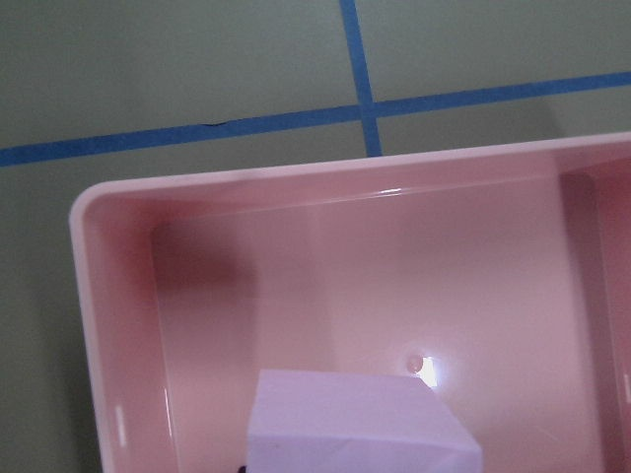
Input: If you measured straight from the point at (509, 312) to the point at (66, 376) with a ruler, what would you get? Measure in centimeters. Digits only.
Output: 27.3
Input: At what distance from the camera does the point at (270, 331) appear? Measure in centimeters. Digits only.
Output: 28.8
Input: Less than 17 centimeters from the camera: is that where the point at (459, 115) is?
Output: No.
